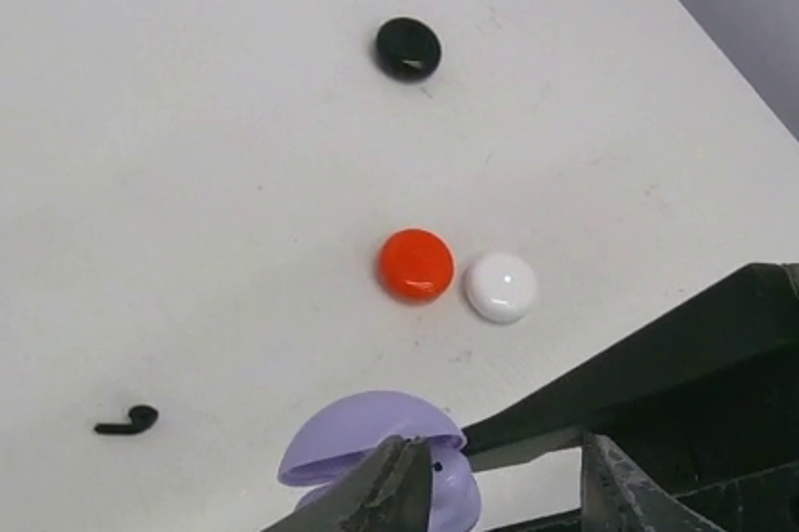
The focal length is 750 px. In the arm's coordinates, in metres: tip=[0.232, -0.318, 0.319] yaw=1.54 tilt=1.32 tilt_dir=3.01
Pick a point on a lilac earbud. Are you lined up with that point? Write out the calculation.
Lilac earbud: pixel (344, 429)
Going straight down, the gripper lands at: (434, 502)
Gap right in the image ≈ -0.025 m
Gap up in the image ≈ 0.014 m
Image right, in the arm's axes = (cos(yaw), sin(yaw)) = (cos(1.54), sin(1.54)) = (0.031, 1.000)
Image up, in the arm's axes = (-sin(yaw), cos(yaw)) = (-1.000, 0.031)
Move = gap right × image right + gap up × image up = -0.025 × (0.031, 1.000) + 0.014 × (-1.000, 0.031) = (-0.015, -0.025) m
New position = tip + move = (0.232, -0.318) + (-0.015, -0.025) = (0.217, -0.343) m
Distance to move = √((-0.015)² + (-0.025)²) = 0.029 m
Lined up (within 0.02 m)? 0.029 ≥ 0.02, so no
